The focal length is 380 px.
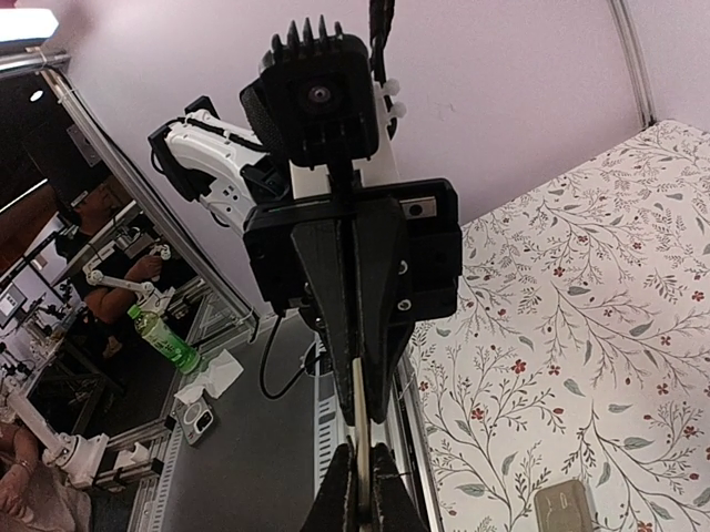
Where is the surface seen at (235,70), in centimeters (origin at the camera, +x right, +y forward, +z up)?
(-20.9, 57.5, 33.4)

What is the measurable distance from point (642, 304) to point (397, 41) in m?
0.556

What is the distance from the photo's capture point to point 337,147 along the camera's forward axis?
0.134 metres

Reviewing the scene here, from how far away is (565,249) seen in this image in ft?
1.691

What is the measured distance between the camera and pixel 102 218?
0.800 m

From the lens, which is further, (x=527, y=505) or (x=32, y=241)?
(x=32, y=241)

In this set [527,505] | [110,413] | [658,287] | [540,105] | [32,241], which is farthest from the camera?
[32,241]

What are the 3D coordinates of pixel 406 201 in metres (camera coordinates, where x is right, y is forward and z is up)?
(0.023, 0.170, 0.028)

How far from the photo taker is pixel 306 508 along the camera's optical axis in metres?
0.412

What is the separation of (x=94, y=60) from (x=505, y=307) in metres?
0.832

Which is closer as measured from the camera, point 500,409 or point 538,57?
point 500,409

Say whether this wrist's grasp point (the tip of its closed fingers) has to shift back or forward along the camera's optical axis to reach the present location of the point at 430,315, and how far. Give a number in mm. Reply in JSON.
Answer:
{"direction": "forward", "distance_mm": 91}

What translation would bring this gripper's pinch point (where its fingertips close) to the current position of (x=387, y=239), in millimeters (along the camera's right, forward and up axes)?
(10, 51, 61)

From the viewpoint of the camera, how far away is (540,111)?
2.128 ft

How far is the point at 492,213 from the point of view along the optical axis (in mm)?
687

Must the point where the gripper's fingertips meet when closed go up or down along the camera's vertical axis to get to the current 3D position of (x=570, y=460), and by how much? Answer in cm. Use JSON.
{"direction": "down", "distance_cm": 14.4}

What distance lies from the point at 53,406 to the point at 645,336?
3777mm

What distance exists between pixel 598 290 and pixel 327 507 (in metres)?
0.489

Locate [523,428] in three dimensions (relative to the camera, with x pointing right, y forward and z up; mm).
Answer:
(181, 359, -180)

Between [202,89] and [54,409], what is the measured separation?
10.937 ft

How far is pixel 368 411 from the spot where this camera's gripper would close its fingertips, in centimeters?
2.0

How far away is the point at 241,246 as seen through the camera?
0.760 meters

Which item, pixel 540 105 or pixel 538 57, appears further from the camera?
pixel 540 105

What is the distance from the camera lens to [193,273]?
135.0 cm

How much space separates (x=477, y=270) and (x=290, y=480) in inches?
16.91

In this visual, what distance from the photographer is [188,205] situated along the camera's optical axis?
0.700m

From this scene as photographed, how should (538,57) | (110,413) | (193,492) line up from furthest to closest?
(110,413), (538,57), (193,492)
